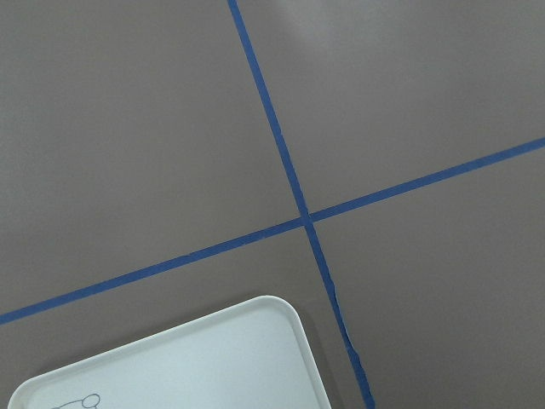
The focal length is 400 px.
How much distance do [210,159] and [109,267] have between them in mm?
160

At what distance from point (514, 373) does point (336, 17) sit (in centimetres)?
42.8

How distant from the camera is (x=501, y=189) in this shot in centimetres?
42.1

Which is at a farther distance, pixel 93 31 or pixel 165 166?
pixel 93 31

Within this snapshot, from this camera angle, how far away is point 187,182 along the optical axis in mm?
439

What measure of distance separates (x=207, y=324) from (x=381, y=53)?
35.8 centimetres

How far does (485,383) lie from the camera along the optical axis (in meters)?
0.39

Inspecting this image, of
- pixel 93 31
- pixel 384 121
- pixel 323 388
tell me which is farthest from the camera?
pixel 93 31

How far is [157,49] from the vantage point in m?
0.47

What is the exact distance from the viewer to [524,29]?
1.486 feet

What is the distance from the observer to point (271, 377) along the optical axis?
15.59 inches

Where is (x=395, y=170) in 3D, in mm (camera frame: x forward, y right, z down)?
(430, 133, -39)

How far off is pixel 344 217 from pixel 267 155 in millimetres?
108

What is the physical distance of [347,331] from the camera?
1.320 feet

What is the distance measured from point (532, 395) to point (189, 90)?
47.9 cm

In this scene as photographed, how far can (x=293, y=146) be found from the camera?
44.1cm

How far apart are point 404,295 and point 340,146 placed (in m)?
0.17

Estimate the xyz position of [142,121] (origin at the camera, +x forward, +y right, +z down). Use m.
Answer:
(0.455, -0.150, -0.098)

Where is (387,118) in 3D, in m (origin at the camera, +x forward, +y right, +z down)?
(0.442, 0.127, -0.098)

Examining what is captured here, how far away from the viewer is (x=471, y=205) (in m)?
0.42

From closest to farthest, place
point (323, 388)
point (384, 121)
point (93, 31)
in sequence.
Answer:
1. point (323, 388)
2. point (384, 121)
3. point (93, 31)

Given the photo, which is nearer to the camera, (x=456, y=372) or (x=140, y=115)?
(x=456, y=372)
